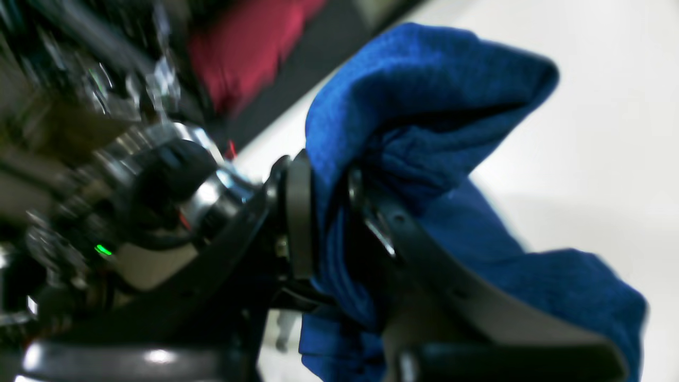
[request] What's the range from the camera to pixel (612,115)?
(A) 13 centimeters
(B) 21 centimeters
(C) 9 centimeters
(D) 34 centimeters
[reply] B
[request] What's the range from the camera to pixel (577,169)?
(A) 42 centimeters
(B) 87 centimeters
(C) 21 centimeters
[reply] C
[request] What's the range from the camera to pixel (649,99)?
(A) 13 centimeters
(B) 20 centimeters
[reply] B
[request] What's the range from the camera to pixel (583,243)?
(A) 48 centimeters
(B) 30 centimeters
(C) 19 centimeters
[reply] C
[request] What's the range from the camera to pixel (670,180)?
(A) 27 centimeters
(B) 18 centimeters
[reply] B
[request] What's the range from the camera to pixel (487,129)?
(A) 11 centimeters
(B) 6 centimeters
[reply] A
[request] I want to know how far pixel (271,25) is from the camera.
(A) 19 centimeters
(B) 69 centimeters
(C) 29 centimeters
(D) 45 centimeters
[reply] B
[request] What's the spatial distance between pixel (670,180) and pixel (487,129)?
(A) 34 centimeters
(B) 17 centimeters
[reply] B
